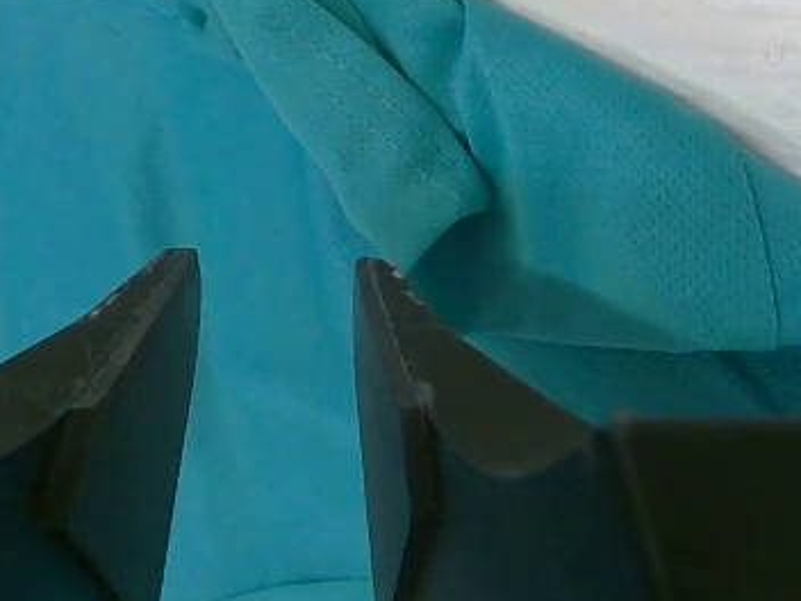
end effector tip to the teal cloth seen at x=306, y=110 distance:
4.7 centimeters
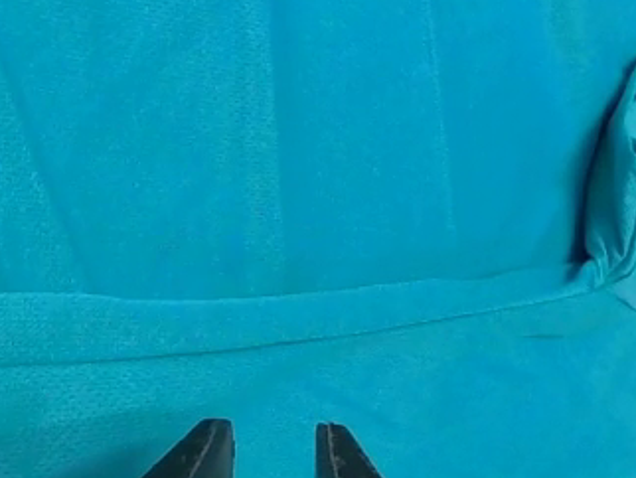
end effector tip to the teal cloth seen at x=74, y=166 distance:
6.9 centimeters
